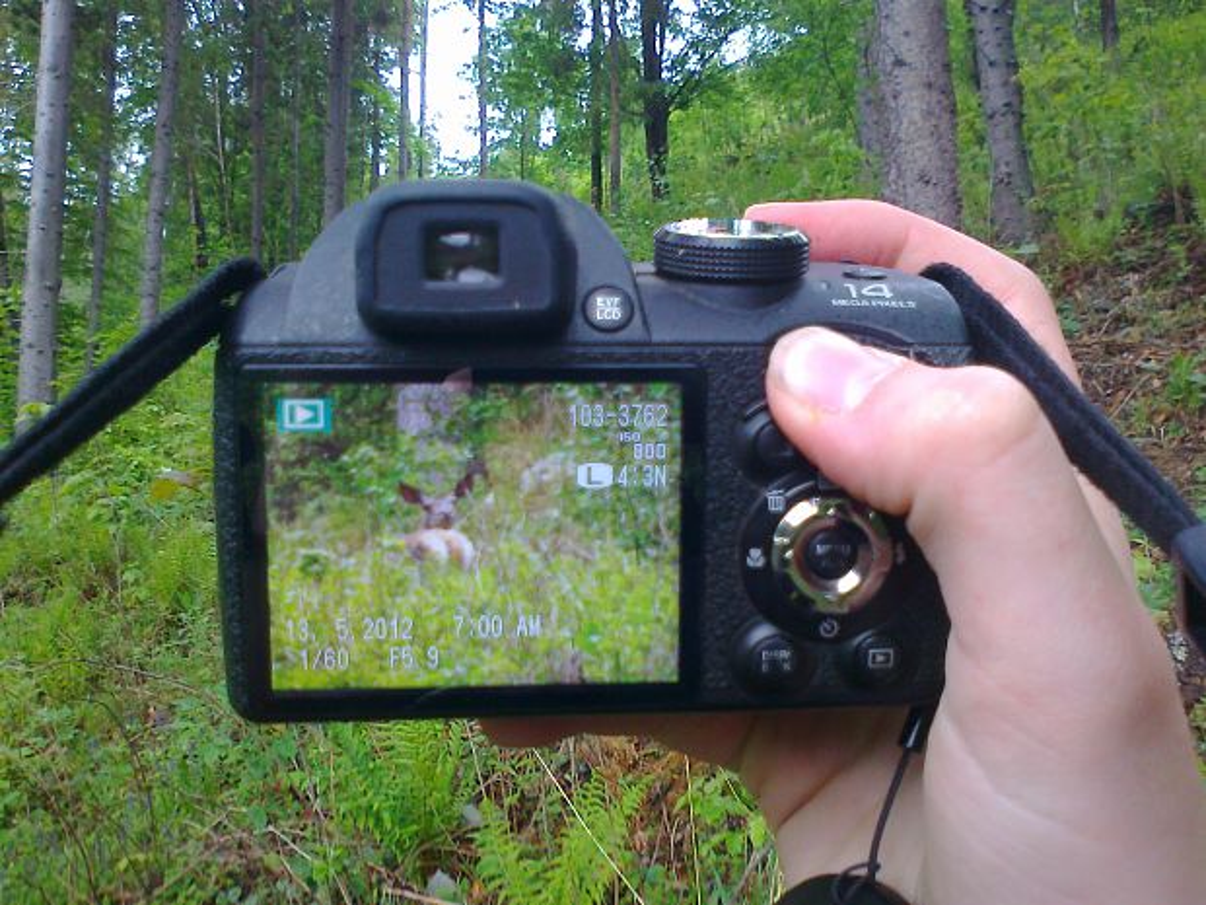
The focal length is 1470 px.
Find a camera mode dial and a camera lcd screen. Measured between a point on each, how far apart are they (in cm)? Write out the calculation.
Camera mode dial: pixel (730, 252), depth ≈ 22.6 cm
Camera lcd screen: pixel (471, 532), depth ≈ 22.2 cm
Gap in the image plane ≈ 5.8 cm
Depth gap = 22.6 - 22.2 = 0.4 cm
Total distance = √(gap in the image plane² + depth gap²) = √(5.8² + 0.4²) = 5.8 cm
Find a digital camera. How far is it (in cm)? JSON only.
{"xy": [555, 473], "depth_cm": 22.1}
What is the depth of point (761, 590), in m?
0.225
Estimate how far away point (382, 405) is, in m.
0.218
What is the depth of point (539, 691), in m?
0.227
